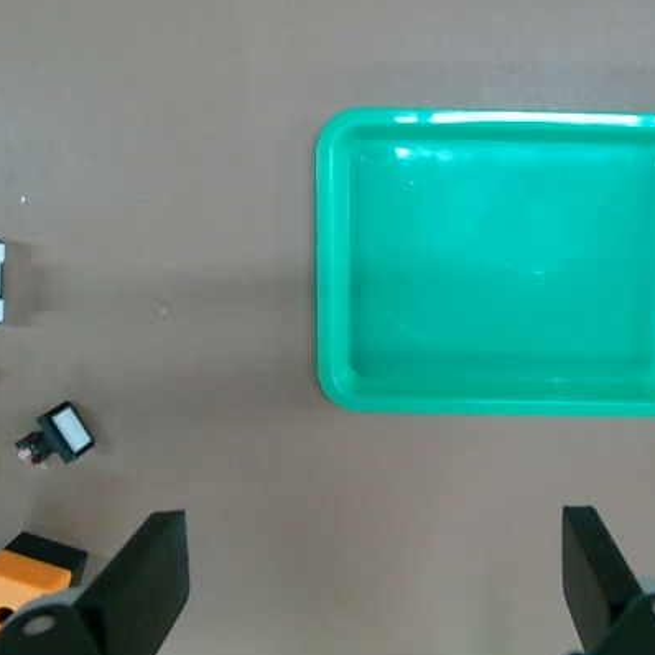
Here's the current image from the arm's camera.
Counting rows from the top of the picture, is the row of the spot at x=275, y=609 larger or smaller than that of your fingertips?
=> The row number is larger for the spot at x=275, y=609.
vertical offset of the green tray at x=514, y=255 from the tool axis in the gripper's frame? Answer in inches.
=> You'd move 1.6 in up.
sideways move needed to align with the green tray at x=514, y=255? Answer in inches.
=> Maybe 4.0 in right.
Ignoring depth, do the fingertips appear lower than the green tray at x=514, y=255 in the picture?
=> Yes.
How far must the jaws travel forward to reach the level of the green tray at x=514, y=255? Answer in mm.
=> That'd be 416 mm.
